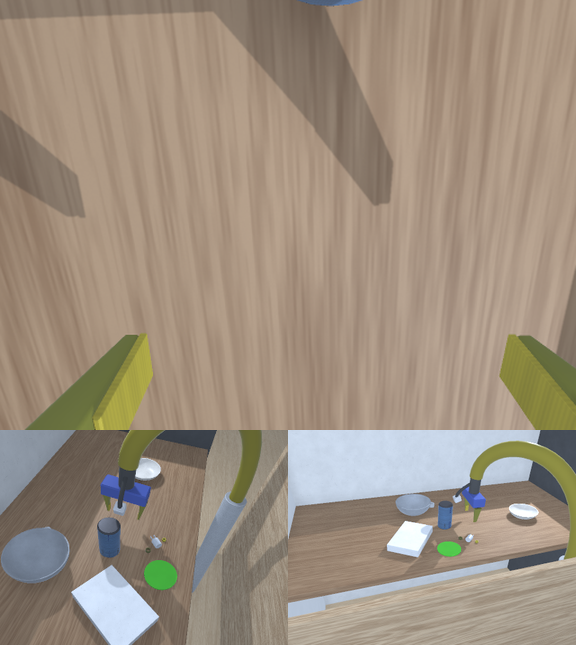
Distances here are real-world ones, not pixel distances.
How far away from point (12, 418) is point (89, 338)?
5.8cm

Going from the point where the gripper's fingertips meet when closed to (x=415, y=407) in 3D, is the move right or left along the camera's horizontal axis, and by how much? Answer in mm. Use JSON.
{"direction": "right", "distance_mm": 46}

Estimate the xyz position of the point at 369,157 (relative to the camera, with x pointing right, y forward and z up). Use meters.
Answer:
(0.028, 0.139, 0.020)

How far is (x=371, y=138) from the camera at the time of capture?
136 mm

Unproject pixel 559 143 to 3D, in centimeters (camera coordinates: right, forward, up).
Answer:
(9.5, 13.9, 2.5)

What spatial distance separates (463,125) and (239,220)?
0.085 m

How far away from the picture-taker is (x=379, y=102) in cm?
13.2

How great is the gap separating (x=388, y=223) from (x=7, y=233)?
139 mm

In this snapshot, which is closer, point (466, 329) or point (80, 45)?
point (80, 45)

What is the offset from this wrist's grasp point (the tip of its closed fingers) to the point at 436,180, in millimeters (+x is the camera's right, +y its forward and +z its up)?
(42, 27, 53)

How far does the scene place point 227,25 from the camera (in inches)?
4.86

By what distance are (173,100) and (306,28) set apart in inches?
1.90

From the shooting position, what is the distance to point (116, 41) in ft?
0.407

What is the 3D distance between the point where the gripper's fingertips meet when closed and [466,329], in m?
0.080

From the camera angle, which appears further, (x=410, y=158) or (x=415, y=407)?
(x=415, y=407)

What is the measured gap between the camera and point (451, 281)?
0.513 ft

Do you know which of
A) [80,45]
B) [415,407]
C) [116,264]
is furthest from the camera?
[415,407]

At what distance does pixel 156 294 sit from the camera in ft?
0.508

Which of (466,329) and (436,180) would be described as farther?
(466,329)

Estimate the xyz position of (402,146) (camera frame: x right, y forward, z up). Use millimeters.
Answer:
(39, 138, 24)

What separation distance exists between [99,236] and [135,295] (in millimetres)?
27

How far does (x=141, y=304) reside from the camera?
156 mm

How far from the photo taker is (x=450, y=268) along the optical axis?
154 mm

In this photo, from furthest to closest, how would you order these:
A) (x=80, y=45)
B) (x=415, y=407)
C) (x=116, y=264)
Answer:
1. (x=415, y=407)
2. (x=116, y=264)
3. (x=80, y=45)

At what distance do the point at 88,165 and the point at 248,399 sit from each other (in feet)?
0.382

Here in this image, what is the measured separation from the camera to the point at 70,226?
0.473 ft
